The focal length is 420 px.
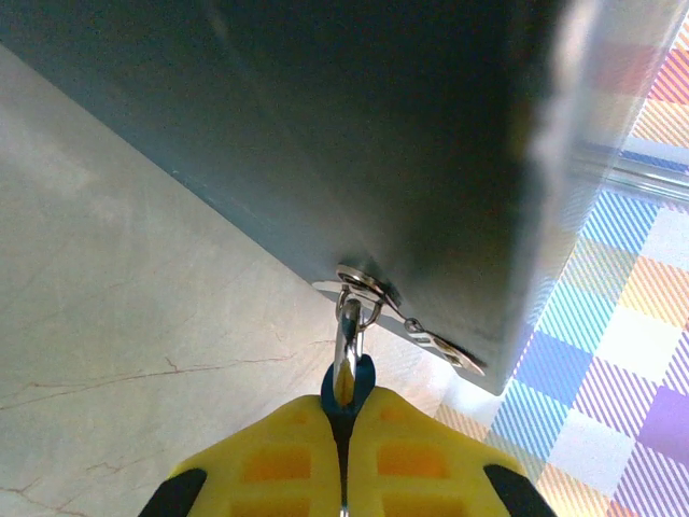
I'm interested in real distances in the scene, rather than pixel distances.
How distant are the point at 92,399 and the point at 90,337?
17 millimetres

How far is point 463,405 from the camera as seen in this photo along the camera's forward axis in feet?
2.238

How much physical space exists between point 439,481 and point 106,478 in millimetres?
94

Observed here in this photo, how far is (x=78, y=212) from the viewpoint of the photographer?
3.02 inches

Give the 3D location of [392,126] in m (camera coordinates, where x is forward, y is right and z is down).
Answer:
(0.039, 0.005, -0.012)

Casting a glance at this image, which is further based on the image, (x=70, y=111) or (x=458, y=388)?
(x=458, y=388)

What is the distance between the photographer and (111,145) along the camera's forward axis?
0.077m

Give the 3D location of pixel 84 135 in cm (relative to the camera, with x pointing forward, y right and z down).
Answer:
(7.2, -4.4, -2.2)

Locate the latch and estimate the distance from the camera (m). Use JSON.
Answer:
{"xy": [364, 289], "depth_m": 0.098}

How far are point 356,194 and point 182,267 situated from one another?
0.063 m

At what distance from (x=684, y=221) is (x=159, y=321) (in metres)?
0.810

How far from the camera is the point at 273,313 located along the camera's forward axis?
14.6 cm

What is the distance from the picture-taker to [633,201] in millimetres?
691

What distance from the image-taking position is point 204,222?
0.103 m

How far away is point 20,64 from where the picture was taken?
0.061m

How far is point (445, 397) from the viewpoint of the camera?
0.695m

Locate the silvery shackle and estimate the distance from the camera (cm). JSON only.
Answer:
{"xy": [346, 336], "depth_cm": 9.2}

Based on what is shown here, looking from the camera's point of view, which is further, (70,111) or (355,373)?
(355,373)

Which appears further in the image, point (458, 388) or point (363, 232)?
point (458, 388)
